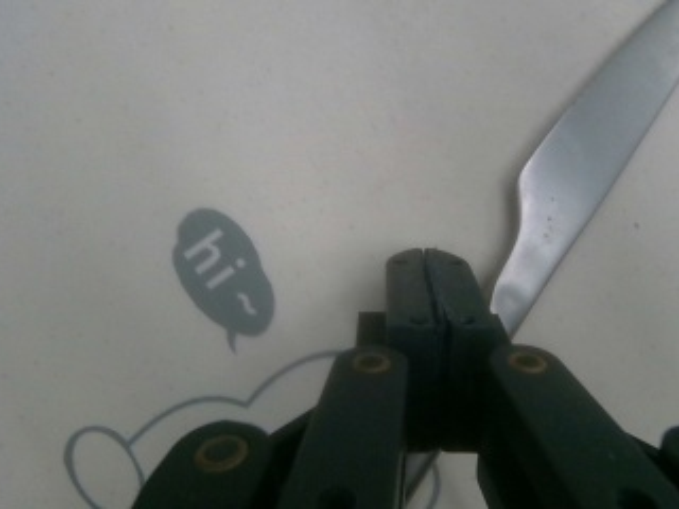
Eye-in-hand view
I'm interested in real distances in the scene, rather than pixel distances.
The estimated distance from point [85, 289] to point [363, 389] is 0.079 m.
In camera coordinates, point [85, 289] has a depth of 0.112 m.
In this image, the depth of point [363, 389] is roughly 0.063 m.
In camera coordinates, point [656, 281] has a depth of 0.110 m.
